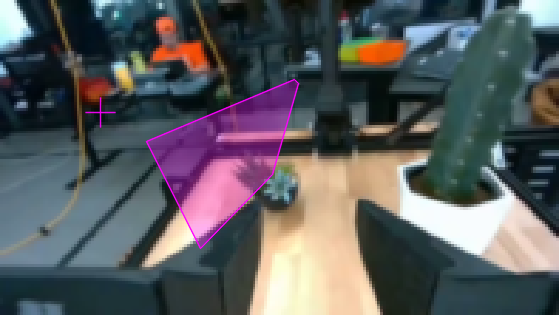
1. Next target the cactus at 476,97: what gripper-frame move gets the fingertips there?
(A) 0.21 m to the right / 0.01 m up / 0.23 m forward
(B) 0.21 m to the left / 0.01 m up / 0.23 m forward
A
